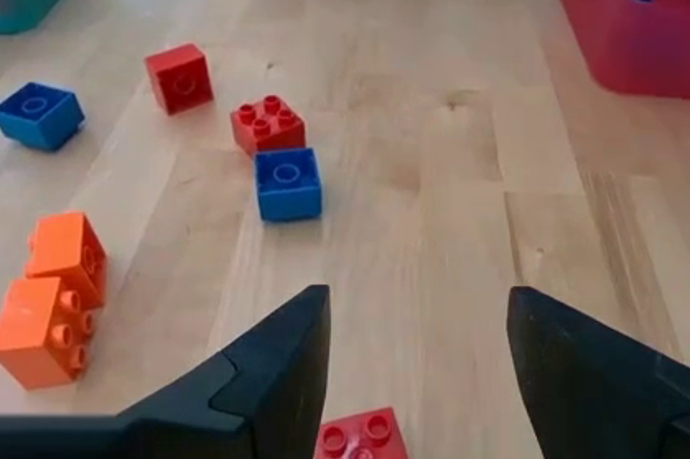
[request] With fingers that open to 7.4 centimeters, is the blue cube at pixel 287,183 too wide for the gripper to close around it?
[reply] No.
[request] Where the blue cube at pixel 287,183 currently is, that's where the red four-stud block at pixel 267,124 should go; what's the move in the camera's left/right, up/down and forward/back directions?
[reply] Right: 1.5 centimeters, down: 3.5 centimeters, back: 2.7 centimeters.
